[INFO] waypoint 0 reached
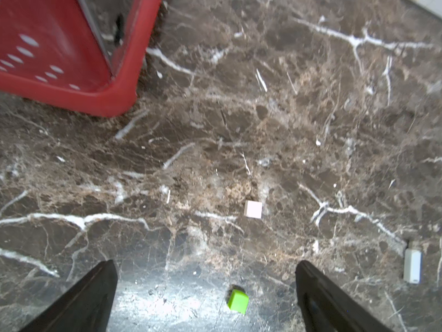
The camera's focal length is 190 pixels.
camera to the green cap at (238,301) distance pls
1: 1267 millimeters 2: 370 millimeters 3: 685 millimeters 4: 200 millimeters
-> 4: 200 millimeters
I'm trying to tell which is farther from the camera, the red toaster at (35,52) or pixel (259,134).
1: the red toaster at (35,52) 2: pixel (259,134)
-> 2: pixel (259,134)
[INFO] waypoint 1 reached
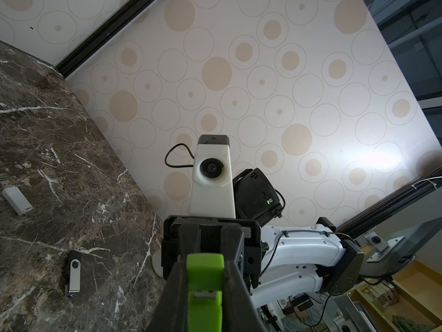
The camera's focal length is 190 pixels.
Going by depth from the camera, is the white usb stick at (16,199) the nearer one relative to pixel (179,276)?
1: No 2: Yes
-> 1: No
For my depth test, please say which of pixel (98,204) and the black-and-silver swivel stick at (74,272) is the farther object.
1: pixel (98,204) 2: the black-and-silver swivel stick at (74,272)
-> 1: pixel (98,204)
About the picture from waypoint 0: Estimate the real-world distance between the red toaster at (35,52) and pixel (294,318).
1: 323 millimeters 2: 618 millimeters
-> 1: 323 millimeters
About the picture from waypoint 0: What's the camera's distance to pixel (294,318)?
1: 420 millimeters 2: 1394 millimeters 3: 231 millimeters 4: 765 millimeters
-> 3: 231 millimeters
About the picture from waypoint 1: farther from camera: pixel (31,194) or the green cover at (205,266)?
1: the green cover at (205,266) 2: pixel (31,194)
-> 2: pixel (31,194)
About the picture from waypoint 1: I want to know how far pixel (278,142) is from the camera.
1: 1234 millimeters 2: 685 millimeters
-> 2: 685 millimeters
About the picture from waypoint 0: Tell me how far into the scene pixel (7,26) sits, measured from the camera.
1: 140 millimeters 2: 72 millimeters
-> 2: 72 millimeters
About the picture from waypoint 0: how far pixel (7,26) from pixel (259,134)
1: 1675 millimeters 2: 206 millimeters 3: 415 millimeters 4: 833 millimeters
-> 2: 206 millimeters
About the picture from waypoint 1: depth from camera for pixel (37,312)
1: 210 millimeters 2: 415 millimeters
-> 1: 210 millimeters
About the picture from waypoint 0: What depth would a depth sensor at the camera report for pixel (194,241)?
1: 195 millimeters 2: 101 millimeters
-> 1: 195 millimeters
